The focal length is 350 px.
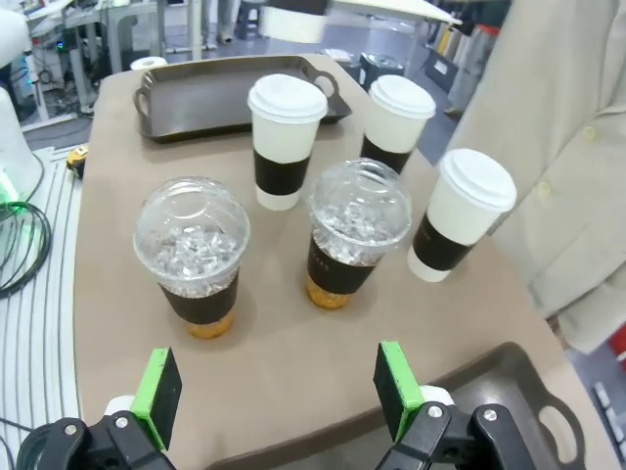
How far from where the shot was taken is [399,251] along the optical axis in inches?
18.61

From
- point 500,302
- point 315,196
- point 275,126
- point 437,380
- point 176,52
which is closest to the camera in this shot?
point 315,196

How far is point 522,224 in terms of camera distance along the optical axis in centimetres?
49.8

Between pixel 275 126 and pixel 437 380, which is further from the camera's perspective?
pixel 275 126

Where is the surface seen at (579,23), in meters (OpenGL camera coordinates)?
(0.349, 0.287, -0.301)

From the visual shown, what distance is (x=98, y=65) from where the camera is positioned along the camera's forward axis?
205.5 cm

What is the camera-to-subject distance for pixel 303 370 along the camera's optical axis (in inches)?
13.76

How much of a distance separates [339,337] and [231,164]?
0.32m

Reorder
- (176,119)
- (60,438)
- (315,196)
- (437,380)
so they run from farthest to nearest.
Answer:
(176,119) → (437,380) → (315,196) → (60,438)

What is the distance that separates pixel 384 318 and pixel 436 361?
0.08m

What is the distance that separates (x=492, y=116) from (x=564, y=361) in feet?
1.27

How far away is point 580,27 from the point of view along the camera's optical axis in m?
0.30

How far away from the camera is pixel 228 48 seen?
3.00m

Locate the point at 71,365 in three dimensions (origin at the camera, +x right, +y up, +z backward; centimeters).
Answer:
(-36.7, -18.6, -42.6)

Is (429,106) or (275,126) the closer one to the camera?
(275,126)

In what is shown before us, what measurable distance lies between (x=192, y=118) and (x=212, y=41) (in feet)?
10.27

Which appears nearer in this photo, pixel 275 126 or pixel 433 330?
pixel 275 126

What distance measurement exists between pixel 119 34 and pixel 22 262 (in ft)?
7.18

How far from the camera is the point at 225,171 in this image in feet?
1.71

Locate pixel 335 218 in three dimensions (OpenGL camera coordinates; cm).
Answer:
(1.7, 1.9, -28.4)

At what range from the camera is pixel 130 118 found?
581 mm

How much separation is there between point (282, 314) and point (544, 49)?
0.50 metres

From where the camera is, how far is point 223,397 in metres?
0.32
